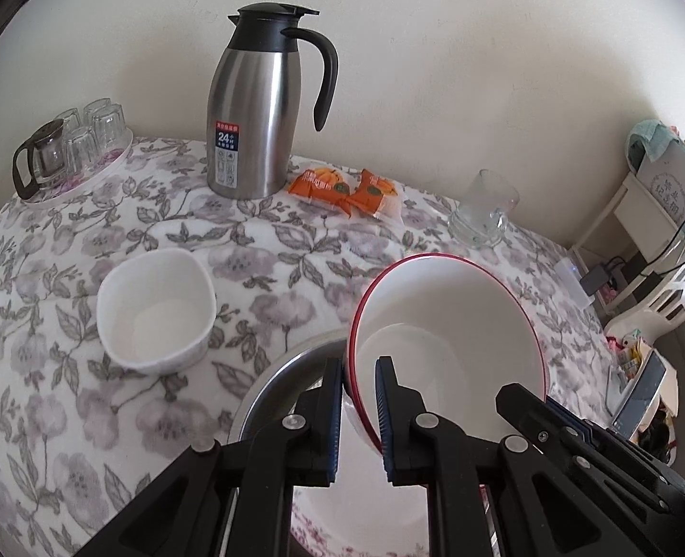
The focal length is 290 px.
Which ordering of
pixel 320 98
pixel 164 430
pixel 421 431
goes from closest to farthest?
pixel 421 431 → pixel 164 430 → pixel 320 98

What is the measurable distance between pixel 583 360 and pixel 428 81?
0.549 meters

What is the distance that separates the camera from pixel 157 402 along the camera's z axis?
208 millimetres

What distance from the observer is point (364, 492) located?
0.184 metres

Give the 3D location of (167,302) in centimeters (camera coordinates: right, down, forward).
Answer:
(-18.4, 2.4, 26.9)

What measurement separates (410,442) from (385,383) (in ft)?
0.092

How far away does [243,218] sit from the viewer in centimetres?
36.6

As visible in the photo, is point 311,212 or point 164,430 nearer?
point 164,430

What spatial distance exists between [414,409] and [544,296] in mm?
487

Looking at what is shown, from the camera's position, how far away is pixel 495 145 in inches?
18.81

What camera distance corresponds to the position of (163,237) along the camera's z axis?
0.317 metres

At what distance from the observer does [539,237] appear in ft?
1.850

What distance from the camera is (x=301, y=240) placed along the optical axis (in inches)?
14.11

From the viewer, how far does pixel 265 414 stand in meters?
0.183

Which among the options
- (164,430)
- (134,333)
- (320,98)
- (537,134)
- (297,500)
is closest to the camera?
(297,500)

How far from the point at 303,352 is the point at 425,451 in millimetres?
158

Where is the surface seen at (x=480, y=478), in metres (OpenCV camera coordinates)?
(0.038, 0.055, 0.061)

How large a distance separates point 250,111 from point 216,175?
10.8cm

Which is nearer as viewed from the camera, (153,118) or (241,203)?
(241,203)

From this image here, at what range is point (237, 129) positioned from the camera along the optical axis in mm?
311

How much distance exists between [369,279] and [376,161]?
0.289 metres

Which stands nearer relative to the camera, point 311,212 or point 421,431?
point 421,431

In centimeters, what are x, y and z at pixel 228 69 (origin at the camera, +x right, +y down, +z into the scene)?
(-13.9, -24.9, 26.5)
